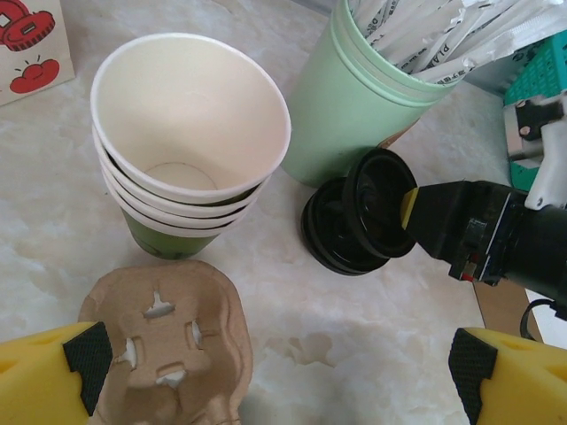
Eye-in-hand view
[request] Shift the hand to face the mint-green cup located at 354,106: how much over and up or down?
[reply] Jog 5.4 centimetres right and 3.2 centimetres up.
[request] The mint-green cup located at 354,106: still ahead of the fingertips after they advance 40 centimetres in the direction they face? (Y/N)
[reply] N
[request] Would you say the brown cup carrier located at 164,346 is less than 40 centimetres from the gripper's fingertips? (Y/N)
[reply] Y
